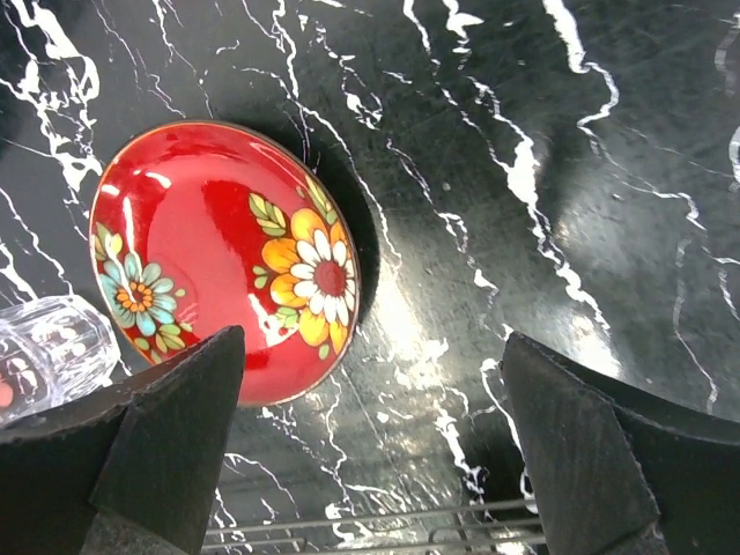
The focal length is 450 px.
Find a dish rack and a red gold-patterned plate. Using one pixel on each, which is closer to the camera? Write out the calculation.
Dish rack: at (502, 526), depth ≈ 27.3 cm
Red gold-patterned plate: at (216, 231), depth ≈ 24.3 cm
Comparison: 24.3 < 27.3
Answer: red gold-patterned plate
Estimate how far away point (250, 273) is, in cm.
24.7
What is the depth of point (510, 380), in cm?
14.0
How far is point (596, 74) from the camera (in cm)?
18.3
